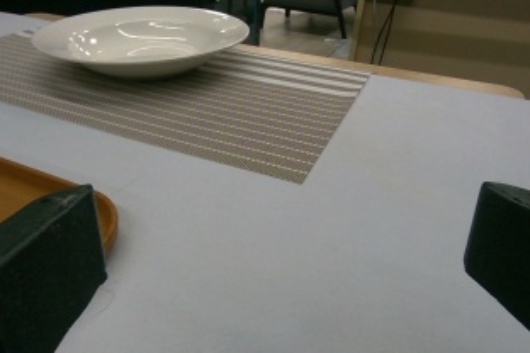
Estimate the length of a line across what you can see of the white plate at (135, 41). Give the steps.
True size: about 19.4 cm
Edge pixels: (33, 42), (242, 42)
Size in the image = 242 - 33 = 209 px
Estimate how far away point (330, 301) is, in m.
0.163
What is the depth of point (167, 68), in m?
0.333
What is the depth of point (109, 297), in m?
0.163
